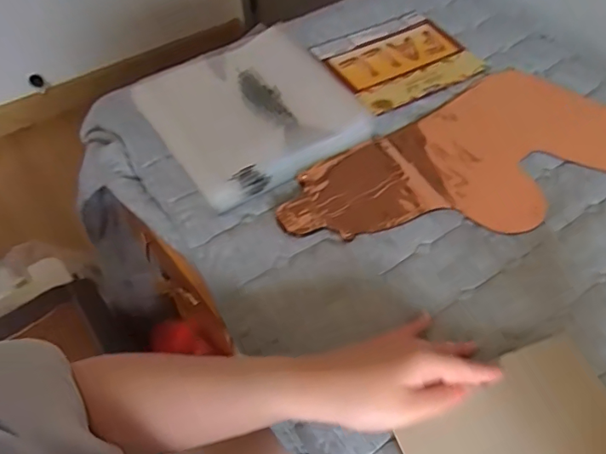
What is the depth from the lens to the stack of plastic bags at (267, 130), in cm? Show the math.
Edge pixels: (171, 153), (332, 72)
Physical size across the view ≈ 21.3 cm
Size in pixels = √((332 − 171)² + (153 − 72)²) = 180 px
Focal length ≈ 490 px
Depth = focal length × physical size ÷ size in pixels = 490 × 21.3 ÷ 180 = 58.0 cm
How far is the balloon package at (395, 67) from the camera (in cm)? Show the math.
Edge pixels: (325, 59), (484, 69)
Physical size across the view ≈ 21.6 cm
Size in pixels = √((484 − 325)² + (69 − 59)²) = 159 px
Depth = focal length × physical size ÷ size in pixels = 490 × 21.6 ÷ 159 = 66.6 cm
